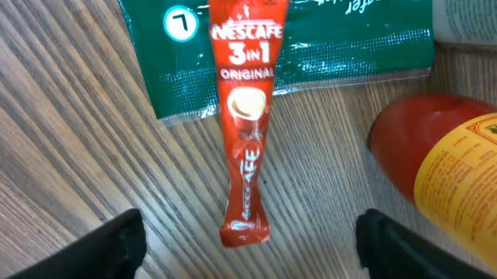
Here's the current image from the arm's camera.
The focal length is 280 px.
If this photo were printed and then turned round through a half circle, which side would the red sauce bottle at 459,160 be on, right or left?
left
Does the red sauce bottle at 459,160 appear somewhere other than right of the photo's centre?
no
